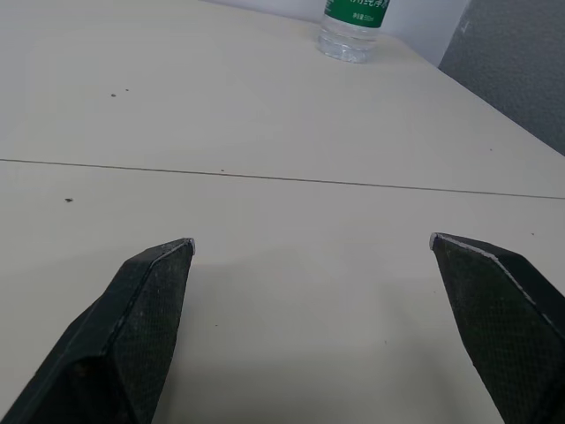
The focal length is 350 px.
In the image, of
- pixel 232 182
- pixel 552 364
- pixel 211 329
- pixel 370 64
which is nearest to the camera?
pixel 552 364

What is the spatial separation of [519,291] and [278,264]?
0.259 ft

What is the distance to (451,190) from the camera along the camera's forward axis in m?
0.202

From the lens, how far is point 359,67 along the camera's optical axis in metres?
0.354

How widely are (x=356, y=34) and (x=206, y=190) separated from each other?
28.1cm

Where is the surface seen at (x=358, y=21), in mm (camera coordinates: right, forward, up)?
(73, 337, 192)

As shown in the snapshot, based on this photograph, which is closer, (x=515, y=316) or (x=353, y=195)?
(x=515, y=316)

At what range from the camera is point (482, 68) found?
0.490m

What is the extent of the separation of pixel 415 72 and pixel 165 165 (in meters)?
0.344

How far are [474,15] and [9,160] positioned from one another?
60.4 centimetres

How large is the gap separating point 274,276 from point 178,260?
4.3 cm

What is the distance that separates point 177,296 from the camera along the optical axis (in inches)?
3.39

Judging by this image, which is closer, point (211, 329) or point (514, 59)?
point (211, 329)

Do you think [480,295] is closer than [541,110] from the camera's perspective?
Yes

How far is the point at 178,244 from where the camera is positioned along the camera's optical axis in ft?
0.296

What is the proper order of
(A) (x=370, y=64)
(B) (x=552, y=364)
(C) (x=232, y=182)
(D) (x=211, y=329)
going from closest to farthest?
(B) (x=552, y=364)
(D) (x=211, y=329)
(C) (x=232, y=182)
(A) (x=370, y=64)

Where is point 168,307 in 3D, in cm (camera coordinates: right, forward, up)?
(-2.7, 7.9, -2.2)

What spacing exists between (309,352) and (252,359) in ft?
0.060

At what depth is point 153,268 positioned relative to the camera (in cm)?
7.3

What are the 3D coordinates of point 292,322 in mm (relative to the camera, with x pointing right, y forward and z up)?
(2, 112, -35)

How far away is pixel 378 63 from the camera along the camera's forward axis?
1.268ft

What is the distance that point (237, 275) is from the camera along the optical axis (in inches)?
4.69

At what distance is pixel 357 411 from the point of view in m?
0.095
